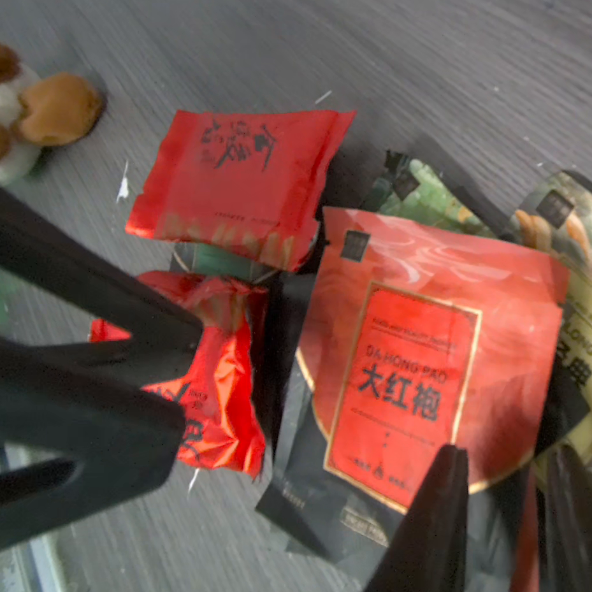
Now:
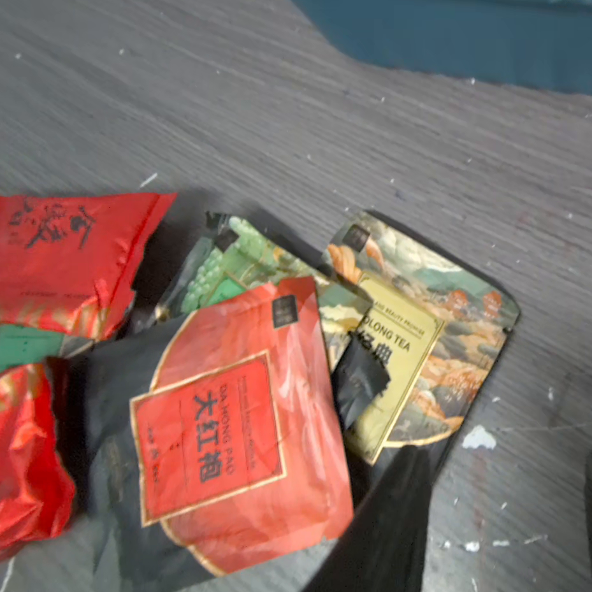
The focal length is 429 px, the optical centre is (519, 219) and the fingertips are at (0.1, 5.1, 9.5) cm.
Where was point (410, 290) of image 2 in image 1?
out of view
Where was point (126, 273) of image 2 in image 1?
[309, 200]
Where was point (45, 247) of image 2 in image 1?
[233, 167]
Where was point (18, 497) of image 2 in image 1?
[218, 424]
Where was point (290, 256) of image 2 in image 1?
[476, 220]
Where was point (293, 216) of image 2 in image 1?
[473, 163]
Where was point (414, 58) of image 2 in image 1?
out of view
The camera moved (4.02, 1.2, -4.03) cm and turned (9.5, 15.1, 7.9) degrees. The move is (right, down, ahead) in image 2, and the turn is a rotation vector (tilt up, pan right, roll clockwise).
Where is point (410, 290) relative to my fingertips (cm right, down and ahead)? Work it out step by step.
Match in image 1: out of view, so can't triangulate
Depth ~ 15.2 cm
Right of the camera ~ -3.9 cm
Down from the camera ~ 2.3 cm
Offset = (right, down, depth) - fingertips = (-3.9, 2.3, 15.2) - (0.1, 5.1, 9.5) = (-4.0, -2.8, 5.7) cm
Would the fingertips close on that exact spot? no
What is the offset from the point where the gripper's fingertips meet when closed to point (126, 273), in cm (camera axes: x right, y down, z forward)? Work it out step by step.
Match in image 1: (309, 200)
Lens distortion: small, but non-square pixels can throw off triangulation
Depth ~ 15.4 cm
Right of the camera = (x - centre x) * depth / focal length = (126 - 519) * 15.4 / 429 = -14.1 cm
Down from the camera = (y - centre y) * depth / focal length = (273 - 219) * 15.4 / 429 = 1.9 cm
Offset = (right, down, depth) - fingertips = (-14.1, 1.9, 15.4) - (0.1, 5.1, 9.5) = (-14.2, -3.2, 5.9) cm
Would the fingertips close on that exact spot? no
